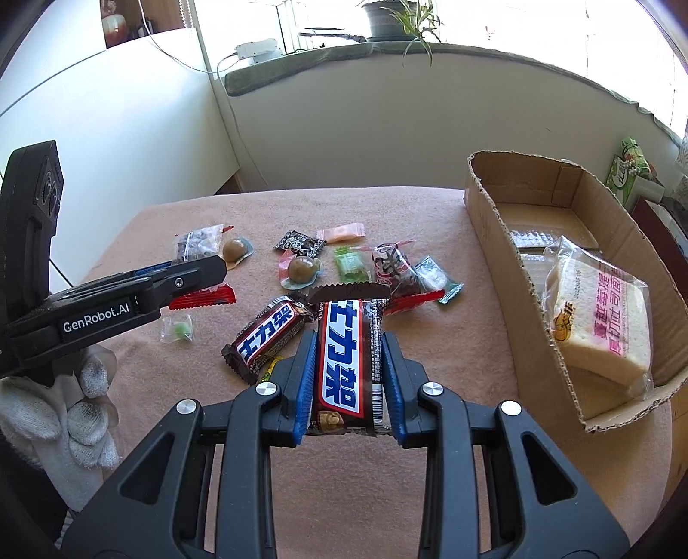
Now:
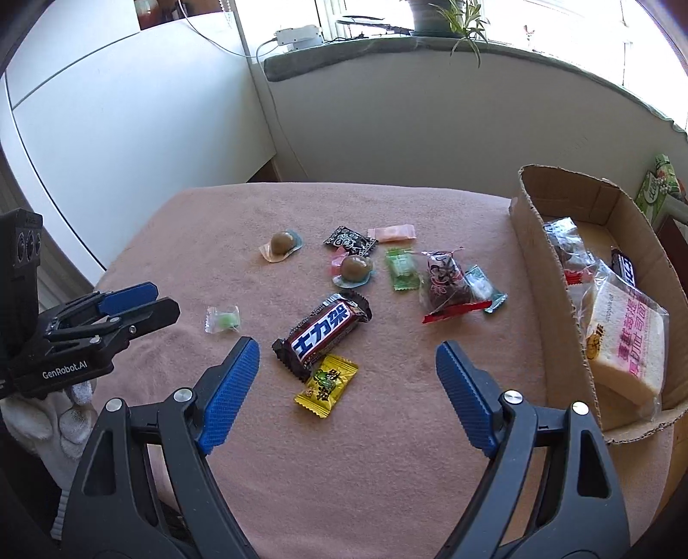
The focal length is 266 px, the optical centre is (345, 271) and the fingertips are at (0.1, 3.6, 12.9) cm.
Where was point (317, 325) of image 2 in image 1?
[262, 327]
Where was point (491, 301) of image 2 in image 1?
[444, 291]
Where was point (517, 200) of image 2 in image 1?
[470, 188]
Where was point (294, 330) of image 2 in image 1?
[240, 334]
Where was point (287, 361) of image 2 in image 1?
[234, 366]
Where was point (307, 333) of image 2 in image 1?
[252, 336]
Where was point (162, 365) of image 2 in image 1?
[123, 377]
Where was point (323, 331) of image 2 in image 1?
[267, 333]
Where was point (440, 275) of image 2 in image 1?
[384, 267]
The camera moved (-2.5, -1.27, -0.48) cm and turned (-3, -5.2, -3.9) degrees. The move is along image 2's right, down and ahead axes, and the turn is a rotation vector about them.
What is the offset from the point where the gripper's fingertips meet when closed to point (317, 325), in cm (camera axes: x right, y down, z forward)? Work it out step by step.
Match in image 1: (262, 327)
Lens distortion: too large to triangulate
Depth by eye: about 19.3 cm
Right of the camera = (x - centre x) * depth / focal length = (317 - 345) * 19.3 / 266 = -2.0 cm
Down from the camera = (y - centre y) * depth / focal length = (325 - 271) * 19.3 / 266 = 3.9 cm
Offset = (right, down, depth) - fingertips = (-2.0, 3.9, 19.3) - (0.1, 3.6, 12.9) = (-2.1, 0.3, 6.4) cm
Between the fingers? no
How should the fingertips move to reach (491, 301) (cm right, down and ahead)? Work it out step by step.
Match in image 1: (444, 291)
Lens distortion: too large to triangulate
Depth by eye: about 17.5 cm
Right of the camera: about 10.8 cm
Down from the camera: about 2.2 cm
Offset = (right, down, depth) - fingertips = (10.8, 2.2, 17.5) - (0.1, 3.6, 12.9) = (10.7, -1.4, 4.6) cm
Between the fingers? no
